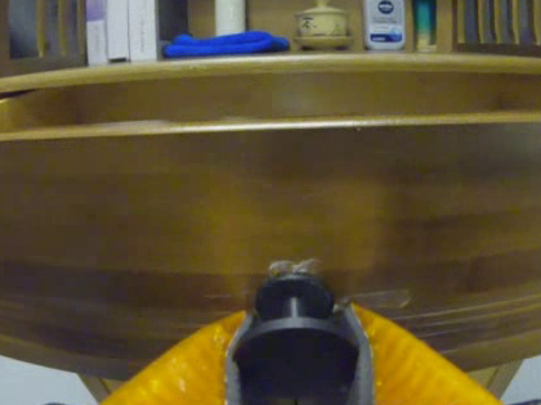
Prompt: From point (412,293), how far is the drawer at (293,220), in inches?
Response: about 2.3 inches

Prompt: Find the depth of point (412,293). Measure in inches.
Response: about 5.9 inches

Prompt: distance from camera to the small lidded pot at (322,26), in inches?
Response: about 20.1 inches

Prompt: Farther one, the blue cloth at (224,46) or the teal bottle at (421,12)?
Response: the teal bottle

Prompt: From the camera's point of view, is the desk at (293,70) or the drawer at (293,220) farther away?
Response: the desk

Prompt: What's the depth to point (443,247), in inches?
Response: about 5.5 inches

Prompt: Which is nearest the camera out of point (191,133) and point (527,319)?
Response: point (191,133)

